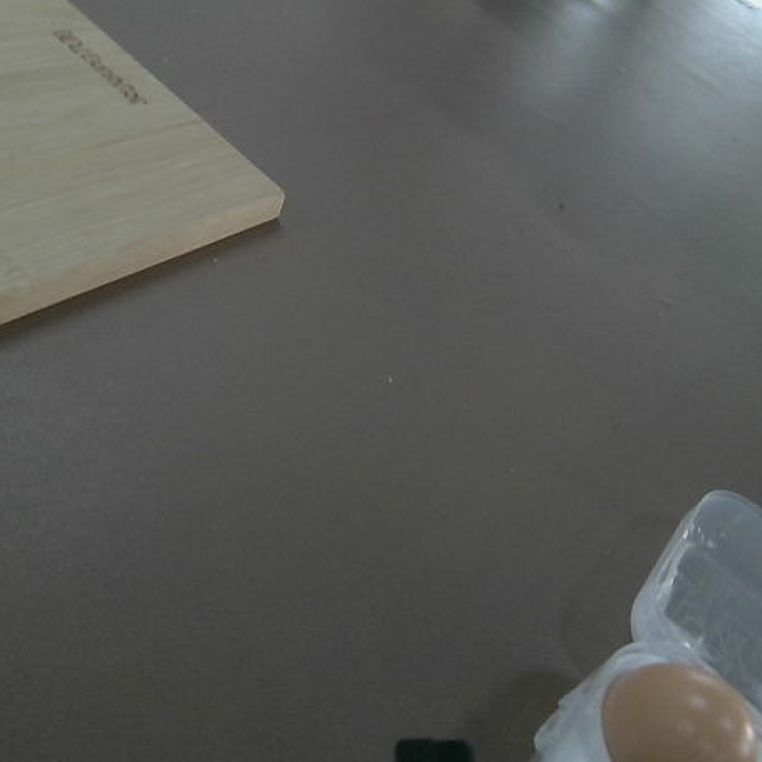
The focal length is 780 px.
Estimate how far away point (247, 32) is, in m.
0.515
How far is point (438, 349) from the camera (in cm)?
37.3
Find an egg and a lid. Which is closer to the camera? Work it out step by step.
Egg: at (668, 712), depth ≈ 22.1 cm
Lid: at (754, 593), depth ≈ 33.1 cm
Compare the depths: 22.1 < 33.1
Closer to the camera: egg
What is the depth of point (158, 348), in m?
0.316
